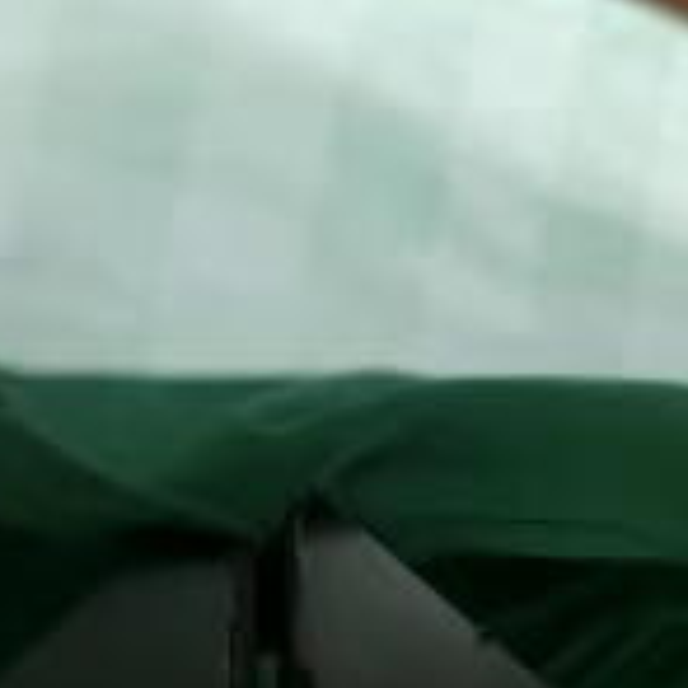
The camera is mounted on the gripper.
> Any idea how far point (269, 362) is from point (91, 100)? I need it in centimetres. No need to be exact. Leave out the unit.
8
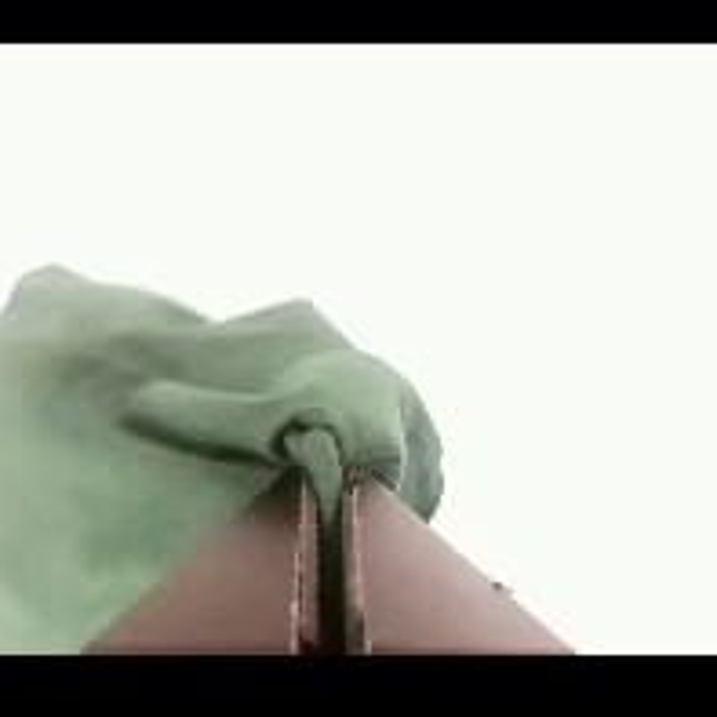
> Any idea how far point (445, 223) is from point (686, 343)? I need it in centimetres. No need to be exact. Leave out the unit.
14
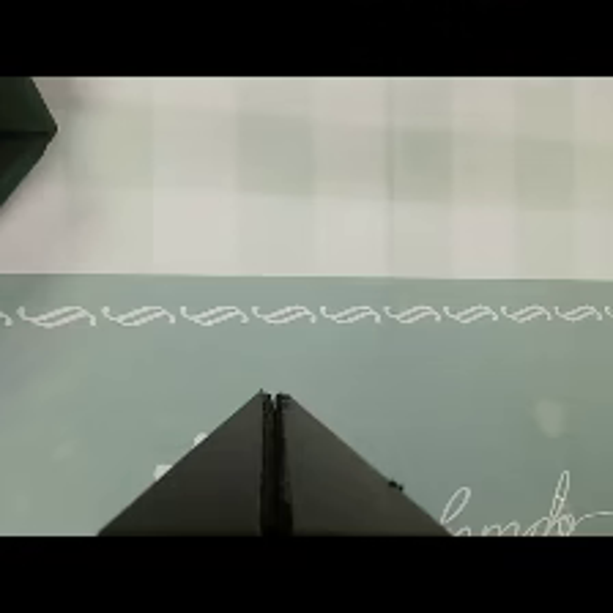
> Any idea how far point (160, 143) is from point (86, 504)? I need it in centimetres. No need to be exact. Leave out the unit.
16
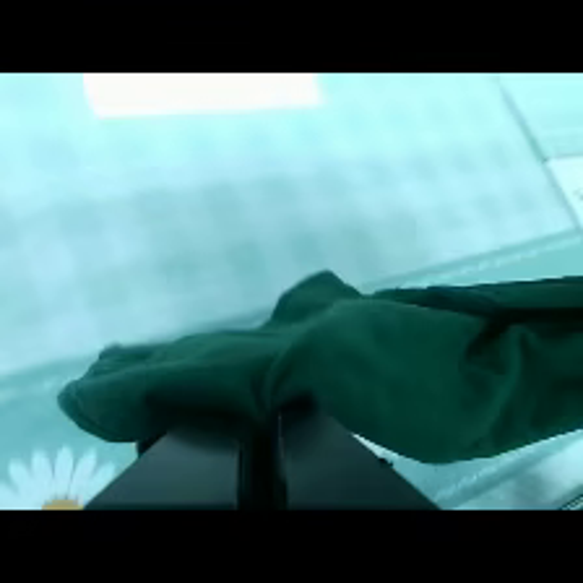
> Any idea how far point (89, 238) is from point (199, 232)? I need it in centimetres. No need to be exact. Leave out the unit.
11
